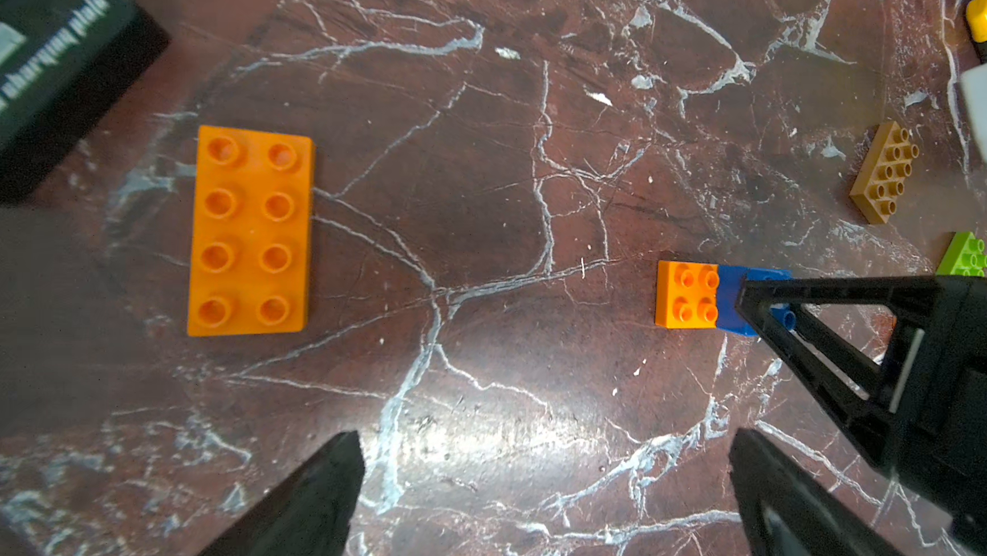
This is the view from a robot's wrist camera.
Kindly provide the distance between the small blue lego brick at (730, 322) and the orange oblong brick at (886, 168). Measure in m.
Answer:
Around 0.172m.
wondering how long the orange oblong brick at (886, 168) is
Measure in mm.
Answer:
Around 65mm.
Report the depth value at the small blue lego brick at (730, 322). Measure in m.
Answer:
Around 0.199m.
